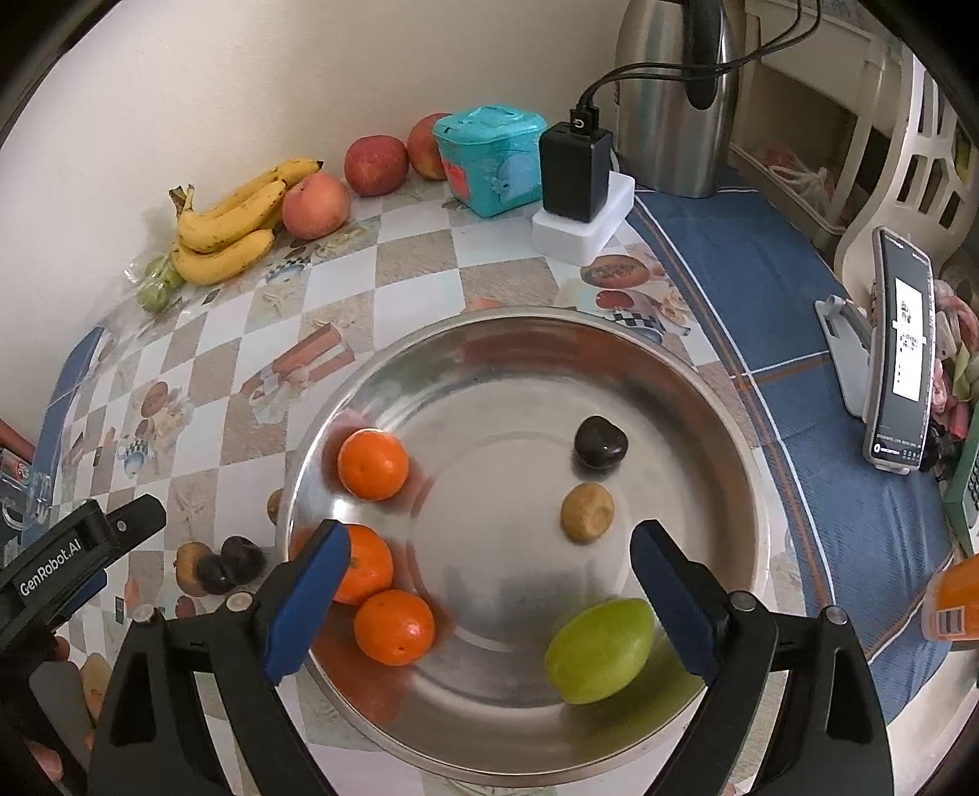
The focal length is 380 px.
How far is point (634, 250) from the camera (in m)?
0.260
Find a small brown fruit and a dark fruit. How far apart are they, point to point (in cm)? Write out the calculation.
Small brown fruit: at (587, 511), depth ≈ 15.9 cm
Dark fruit: at (599, 442), depth ≈ 17.6 cm
Offset in the image plane ≈ 3.1 cm
Depth offset = 17.6 - 15.9 = 1.7 cm
Total distance = sqrt(offset in the image plane^2 + depth offset^2) = sqrt(3.1^2 + 1.7^2) = 3.5 cm
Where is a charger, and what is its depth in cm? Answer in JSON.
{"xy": [575, 171], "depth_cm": 20.0}
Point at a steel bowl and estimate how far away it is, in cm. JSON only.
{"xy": [508, 379], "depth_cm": 21.5}
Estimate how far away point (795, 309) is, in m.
0.218
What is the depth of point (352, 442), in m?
0.180
